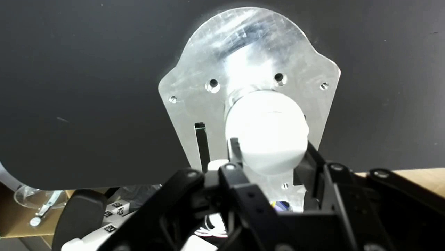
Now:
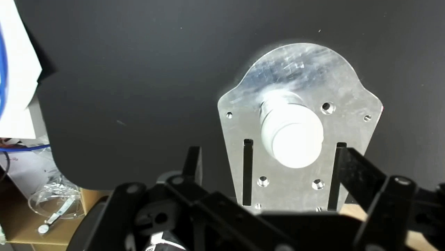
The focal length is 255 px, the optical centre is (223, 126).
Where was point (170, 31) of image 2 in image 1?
[88, 9]
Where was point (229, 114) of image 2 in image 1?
[173, 98]
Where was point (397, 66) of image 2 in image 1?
[355, 21]
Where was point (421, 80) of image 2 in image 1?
[383, 35]
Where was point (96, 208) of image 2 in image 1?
[74, 200]
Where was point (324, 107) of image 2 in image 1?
[277, 78]
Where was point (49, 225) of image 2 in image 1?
[41, 217]
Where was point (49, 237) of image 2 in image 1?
[42, 229]
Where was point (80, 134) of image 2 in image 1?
[21, 135]
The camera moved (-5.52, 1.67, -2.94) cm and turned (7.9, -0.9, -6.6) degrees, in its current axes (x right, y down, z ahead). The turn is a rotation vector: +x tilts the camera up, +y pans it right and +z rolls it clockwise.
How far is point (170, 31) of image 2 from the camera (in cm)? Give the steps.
Same point in image 1: (88, 9)
Lens distortion: small
Without the rotation = (88, 9) rotated by (-7.9, 0.9, 6.6) degrees = (112, 37)
Disparity in x = 112 - 170 = -58 px
Pixels from centre = 112 - 223 = -111 px
Depth = (focal length × move right - pixels from centre × move ahead) / disparity = (255 × (-5.52) - (-111) × (-2.94)) / (-58) = (-1407.6 - 326.34) / (-58) = -1733.94 / (-58) = 29.9 cm
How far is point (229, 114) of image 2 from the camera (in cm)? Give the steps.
Same point in image 1: (173, 98)
Lens distortion: small
Without the rotation = (173, 98) rotated by (-7.9, 0.9, 6.6) degrees = (179, 128)
Disparity in x = 179 - 229 = -50 px
Pixels from centre = 179 - 223 = -44 px
Depth = (focal length × move right - pixels from centre × move ahead) / disparity = (255 × (-5.52) - (-44) × (-2.94)) / (-50) = (-1407.6 - 129.36) / (-50) = -1536.96 / (-50) = 30.7 cm
